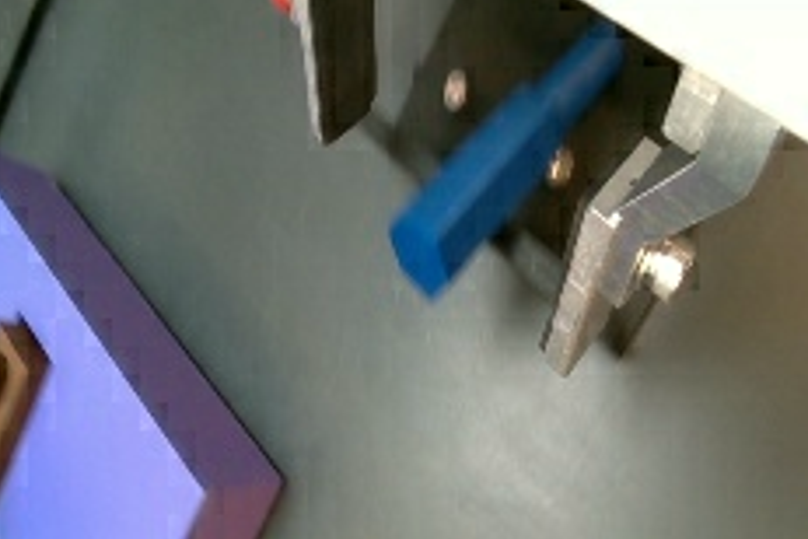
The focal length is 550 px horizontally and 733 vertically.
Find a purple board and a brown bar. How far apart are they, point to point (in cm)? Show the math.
Purple board: at (131, 502), depth ≈ 22.1 cm
Brown bar: at (15, 365), depth ≈ 24.3 cm
Difference in the image plane ≈ 7.5 cm
Depth difference = 24.3 − 22.1 = 2.2 cm
Distance = √(difference in the image plane² + depth difference²) = √(7.5² + 2.2²) = 7.8 cm
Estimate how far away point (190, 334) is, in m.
0.287
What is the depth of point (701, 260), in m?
0.195
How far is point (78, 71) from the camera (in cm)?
34.6
